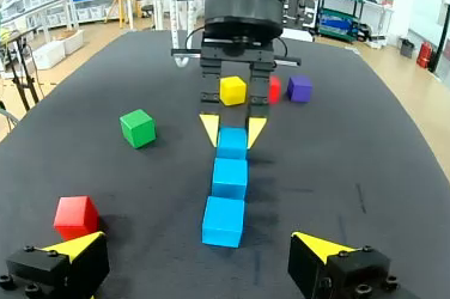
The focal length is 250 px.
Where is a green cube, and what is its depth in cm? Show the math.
Position in the image: (137, 123)
Edges: (130, 112), (146, 144)
Span in pixels = √((146 − 130)² + (144 − 112)²) = 36 px
Actual span ≈ 4.3 cm
Distance = focal length × actual span / span in pixels = 250 × 4.3 / 36 = 29.9 cm
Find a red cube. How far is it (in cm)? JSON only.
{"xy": [75, 221], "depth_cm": 17.7}
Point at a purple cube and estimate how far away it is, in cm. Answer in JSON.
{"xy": [299, 85], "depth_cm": 35.7}
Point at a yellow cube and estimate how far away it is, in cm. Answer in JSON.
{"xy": [232, 90], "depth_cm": 35.2}
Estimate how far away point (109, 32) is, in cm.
340.1
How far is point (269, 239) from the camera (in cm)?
20.2
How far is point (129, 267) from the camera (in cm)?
18.1
